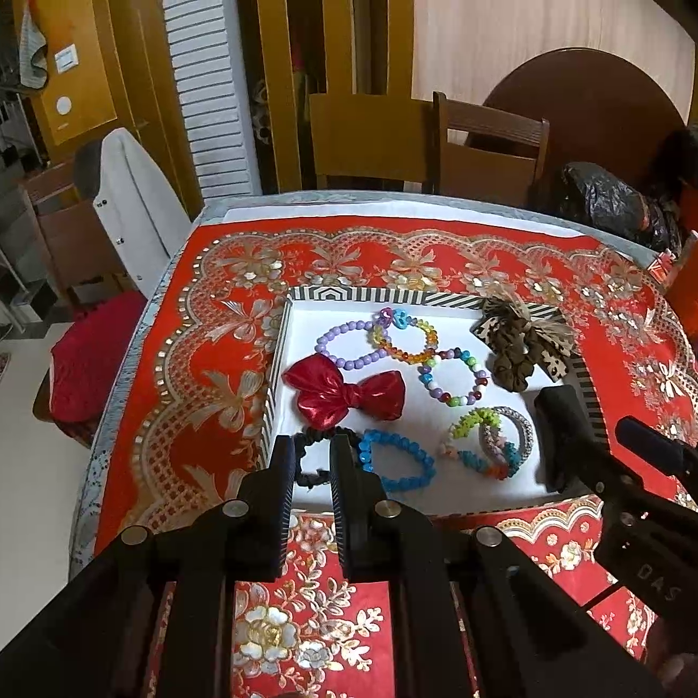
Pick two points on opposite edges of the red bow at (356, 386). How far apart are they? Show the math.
True size: about 9.9 cm
Edges: (298, 394), (402, 380)
Size in the image = sqrt((402 - 298)^2 + (394 - 380)^2) = 105 px
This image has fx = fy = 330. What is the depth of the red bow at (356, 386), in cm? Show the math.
Depth = focal length * true size / size in the image = 330 * 9.9 / 105 = 31.1 cm
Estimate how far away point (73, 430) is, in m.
0.697
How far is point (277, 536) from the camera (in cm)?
7.1
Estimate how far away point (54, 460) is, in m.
1.037
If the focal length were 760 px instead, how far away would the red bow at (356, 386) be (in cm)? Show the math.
Depth = focal length * true size / size in the image = 760 * 9.9 / 105 = 71.7 cm
